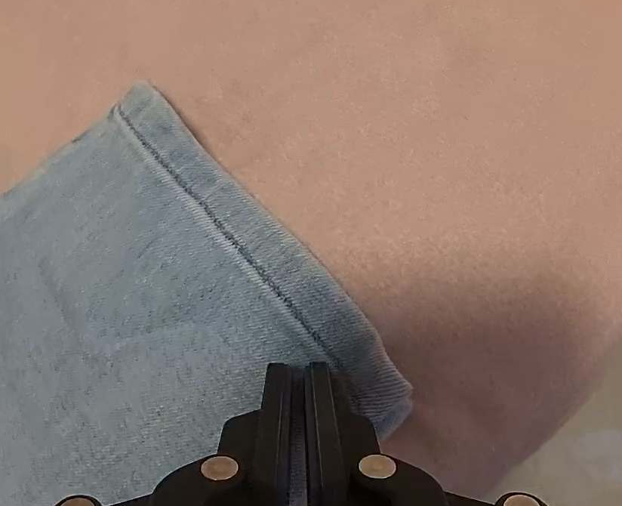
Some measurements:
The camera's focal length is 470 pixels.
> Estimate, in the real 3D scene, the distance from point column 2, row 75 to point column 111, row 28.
82 millimeters.
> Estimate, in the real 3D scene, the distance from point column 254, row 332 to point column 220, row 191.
48 millimeters.
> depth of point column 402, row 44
163 millimeters.
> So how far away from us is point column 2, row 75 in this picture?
221 millimeters.
